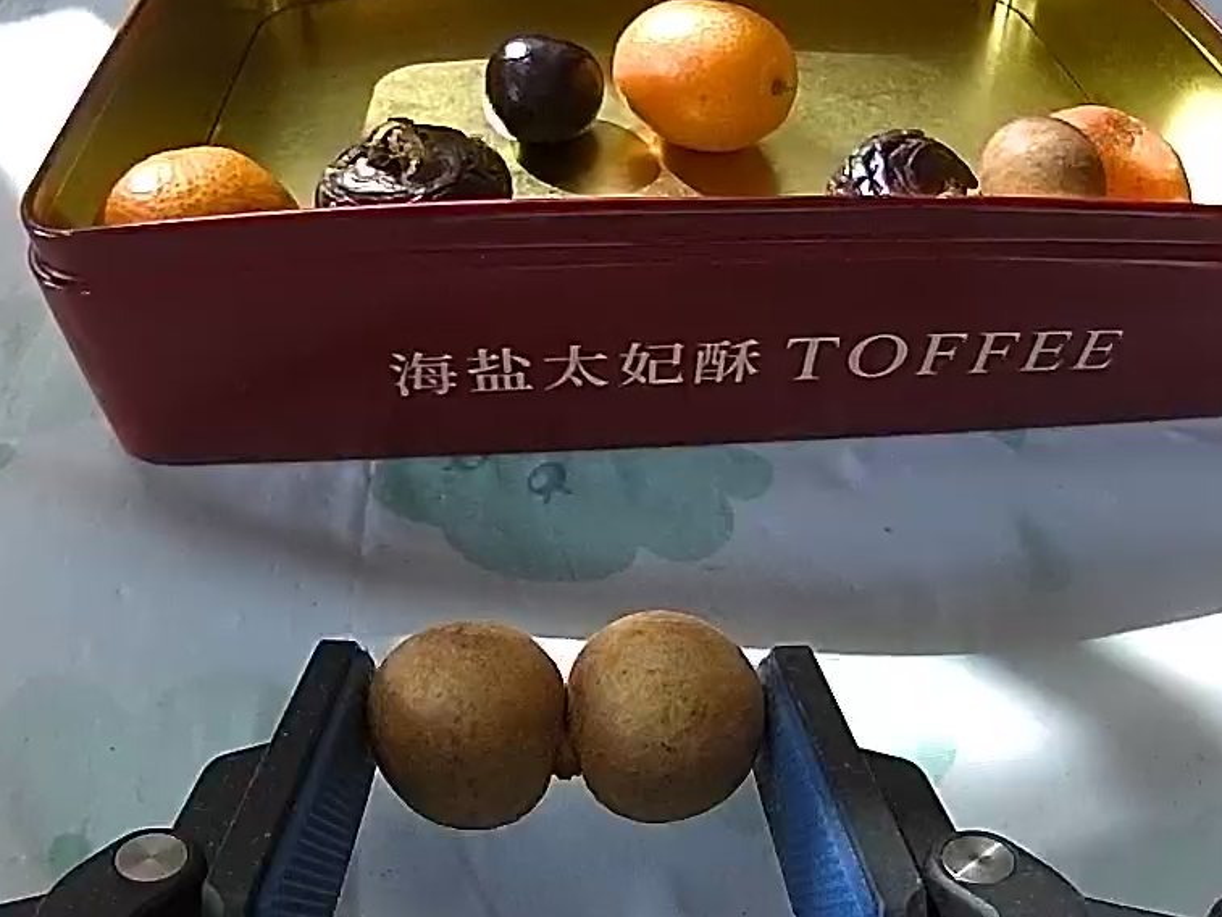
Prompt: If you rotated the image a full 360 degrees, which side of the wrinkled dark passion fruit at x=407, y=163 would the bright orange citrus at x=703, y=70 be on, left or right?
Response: Right

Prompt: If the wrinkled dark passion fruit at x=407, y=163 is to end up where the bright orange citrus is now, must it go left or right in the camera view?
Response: Right

